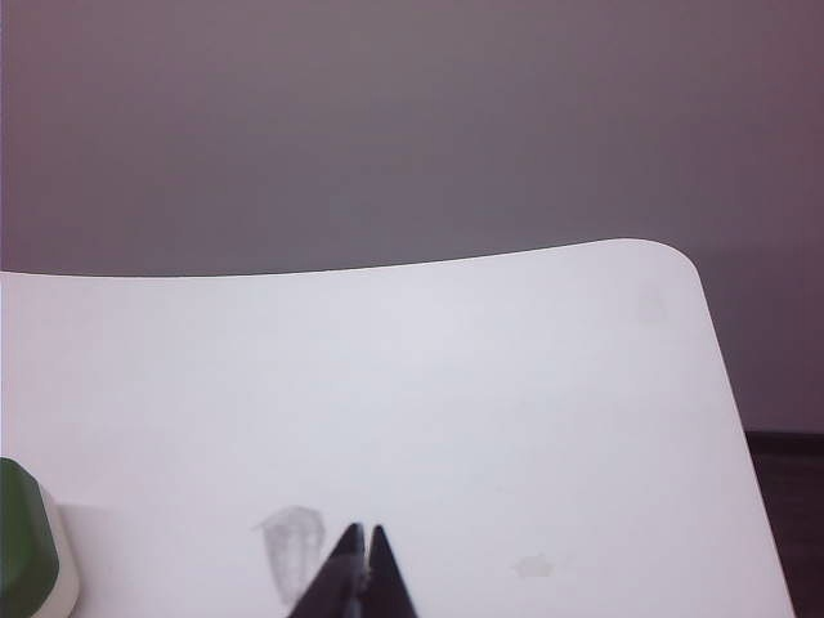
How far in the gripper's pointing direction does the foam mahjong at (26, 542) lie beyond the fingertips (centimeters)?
About 11.5 cm, forward only.
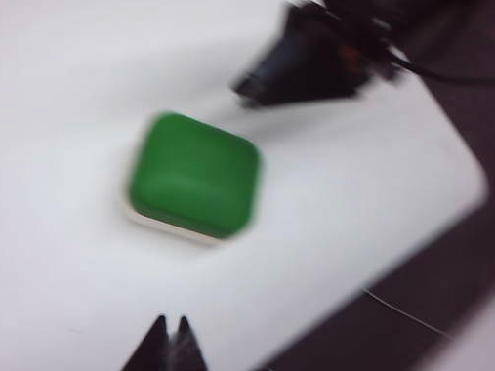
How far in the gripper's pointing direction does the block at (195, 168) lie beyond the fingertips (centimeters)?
About 22.4 cm, forward only.
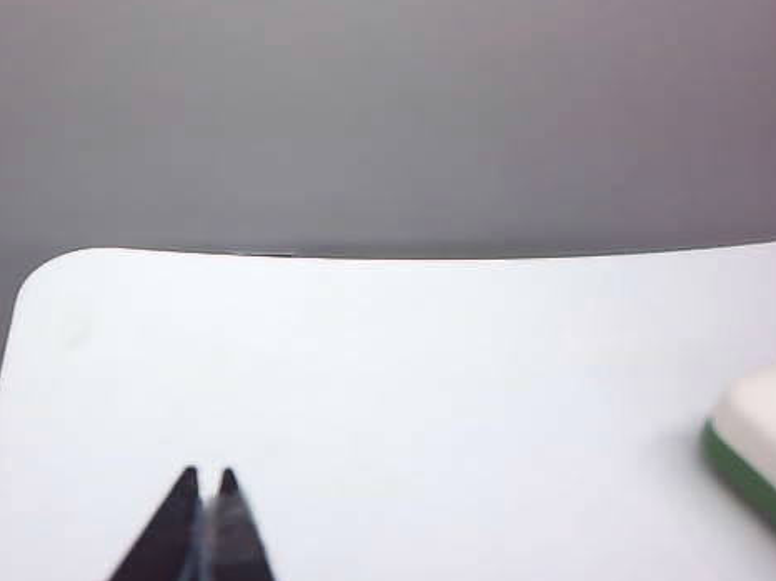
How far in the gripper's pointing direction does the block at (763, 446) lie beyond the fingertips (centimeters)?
About 19.1 cm, forward only.
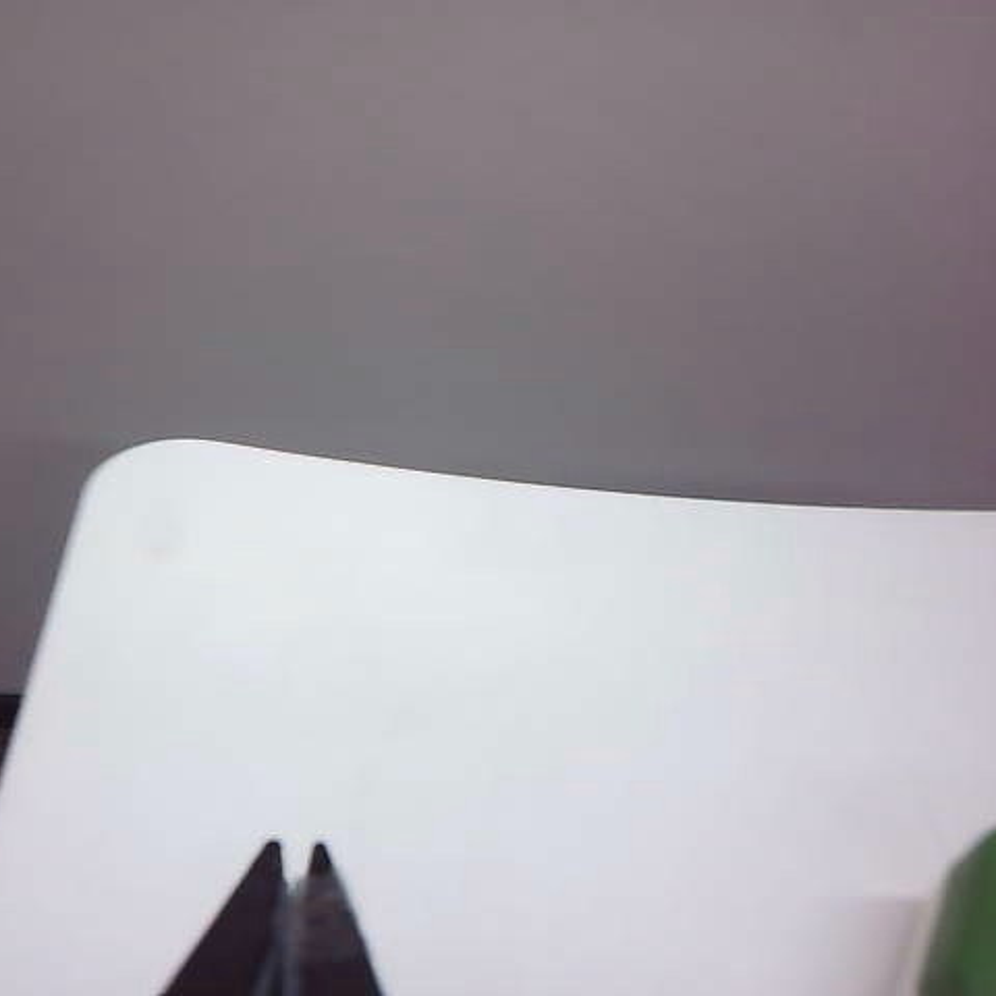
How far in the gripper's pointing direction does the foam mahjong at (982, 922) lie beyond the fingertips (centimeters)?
About 11.6 cm, forward only.
